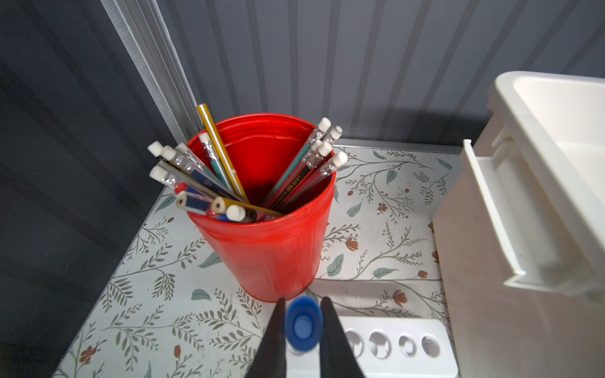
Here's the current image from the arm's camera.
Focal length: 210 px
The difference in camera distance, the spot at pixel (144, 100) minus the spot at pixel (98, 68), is 74 millimeters.
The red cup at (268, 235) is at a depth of 122 millimeters.
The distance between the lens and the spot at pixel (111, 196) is 286 millimeters.
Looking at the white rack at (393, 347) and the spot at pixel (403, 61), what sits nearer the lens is the white rack at (393, 347).
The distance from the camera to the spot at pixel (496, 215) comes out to 116 millimeters.
